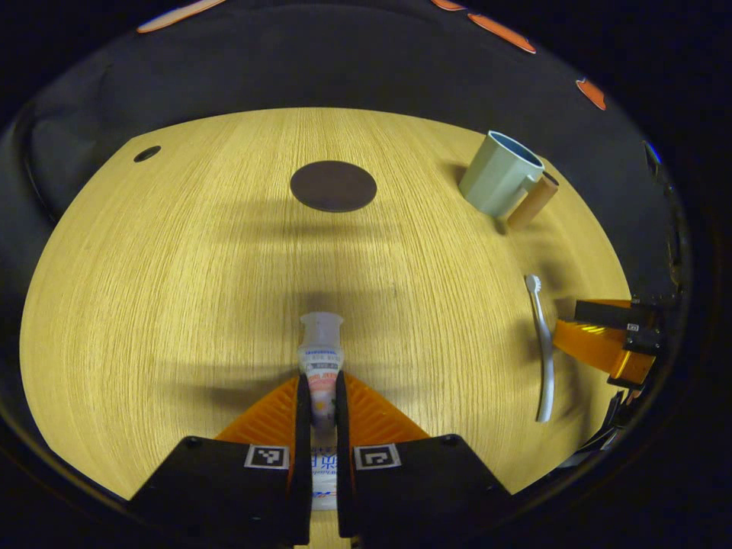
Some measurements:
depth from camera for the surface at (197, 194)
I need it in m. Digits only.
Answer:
0.201
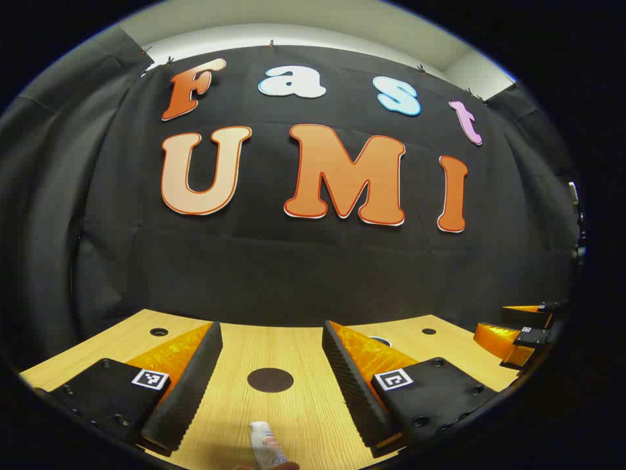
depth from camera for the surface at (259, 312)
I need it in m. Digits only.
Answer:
0.559
